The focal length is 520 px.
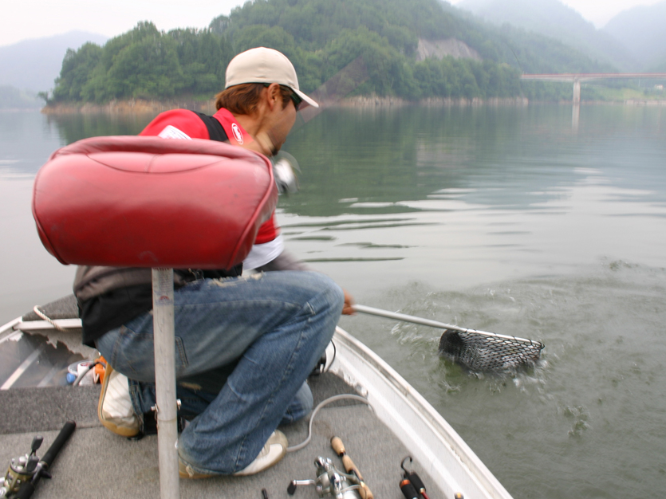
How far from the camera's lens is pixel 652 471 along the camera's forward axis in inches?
136

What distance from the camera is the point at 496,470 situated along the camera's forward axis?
3.52 meters

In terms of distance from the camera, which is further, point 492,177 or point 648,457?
point 492,177

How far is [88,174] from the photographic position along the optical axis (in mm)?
1238

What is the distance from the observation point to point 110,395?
8.20 ft

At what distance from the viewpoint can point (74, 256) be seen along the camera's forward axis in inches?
49.9

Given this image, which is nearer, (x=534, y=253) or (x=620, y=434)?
(x=620, y=434)

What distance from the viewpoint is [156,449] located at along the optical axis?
8.36ft

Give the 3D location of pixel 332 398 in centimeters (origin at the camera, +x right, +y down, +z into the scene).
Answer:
(0, 85, 296)

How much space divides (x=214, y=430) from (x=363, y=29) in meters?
54.9

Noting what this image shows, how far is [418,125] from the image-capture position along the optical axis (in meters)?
40.4

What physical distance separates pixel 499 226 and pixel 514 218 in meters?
0.89

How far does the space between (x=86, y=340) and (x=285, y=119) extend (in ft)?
4.26

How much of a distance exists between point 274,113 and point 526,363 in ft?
11.2

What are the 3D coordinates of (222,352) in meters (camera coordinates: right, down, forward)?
(-0.41, 0.39, 1.97)

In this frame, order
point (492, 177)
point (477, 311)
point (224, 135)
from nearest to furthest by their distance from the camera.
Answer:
point (224, 135), point (477, 311), point (492, 177)

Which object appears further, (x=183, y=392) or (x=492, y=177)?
(x=492, y=177)

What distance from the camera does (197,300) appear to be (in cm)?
188

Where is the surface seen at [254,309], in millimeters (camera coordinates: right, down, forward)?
(-284, 220, 1920)

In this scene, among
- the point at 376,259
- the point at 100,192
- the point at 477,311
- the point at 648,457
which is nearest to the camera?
the point at 100,192

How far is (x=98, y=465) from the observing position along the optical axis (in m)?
2.46

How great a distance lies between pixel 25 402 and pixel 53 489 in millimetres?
900

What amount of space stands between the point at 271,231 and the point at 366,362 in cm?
127
